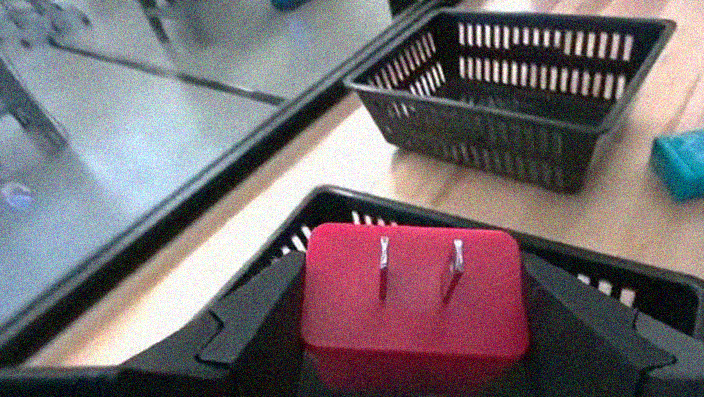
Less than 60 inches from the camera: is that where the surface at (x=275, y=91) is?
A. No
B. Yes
A
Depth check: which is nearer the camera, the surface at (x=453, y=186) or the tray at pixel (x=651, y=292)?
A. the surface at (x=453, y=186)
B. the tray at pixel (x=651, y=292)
B
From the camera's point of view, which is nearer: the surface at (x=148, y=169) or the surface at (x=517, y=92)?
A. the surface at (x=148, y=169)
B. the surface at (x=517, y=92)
B
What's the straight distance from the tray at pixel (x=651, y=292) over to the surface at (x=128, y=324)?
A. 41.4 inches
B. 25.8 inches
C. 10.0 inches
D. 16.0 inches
C
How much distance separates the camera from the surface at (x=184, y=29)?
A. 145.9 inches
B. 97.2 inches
A
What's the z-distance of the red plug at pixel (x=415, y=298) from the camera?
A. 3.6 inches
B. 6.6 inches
A
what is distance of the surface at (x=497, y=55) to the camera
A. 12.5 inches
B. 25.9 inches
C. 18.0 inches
A
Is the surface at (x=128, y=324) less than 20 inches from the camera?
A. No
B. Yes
B
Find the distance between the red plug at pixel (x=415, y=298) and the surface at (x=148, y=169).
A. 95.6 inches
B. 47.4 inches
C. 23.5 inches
A
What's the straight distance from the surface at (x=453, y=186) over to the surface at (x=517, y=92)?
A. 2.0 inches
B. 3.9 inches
B
